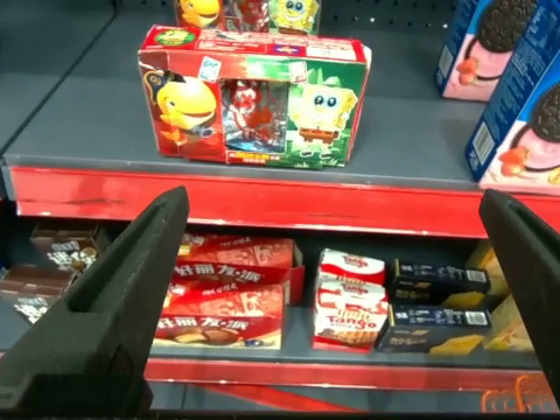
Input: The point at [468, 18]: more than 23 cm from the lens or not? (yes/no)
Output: Yes.
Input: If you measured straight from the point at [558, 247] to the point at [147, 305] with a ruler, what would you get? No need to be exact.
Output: About 10 cm.
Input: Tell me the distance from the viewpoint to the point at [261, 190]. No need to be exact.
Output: About 32 cm.
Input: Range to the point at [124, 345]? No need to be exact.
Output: About 8 cm.
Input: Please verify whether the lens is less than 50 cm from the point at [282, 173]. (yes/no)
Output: Yes.
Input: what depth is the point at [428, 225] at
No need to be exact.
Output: About 34 cm.
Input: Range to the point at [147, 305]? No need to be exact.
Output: About 9 cm.
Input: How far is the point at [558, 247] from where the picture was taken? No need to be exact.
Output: About 9 cm.
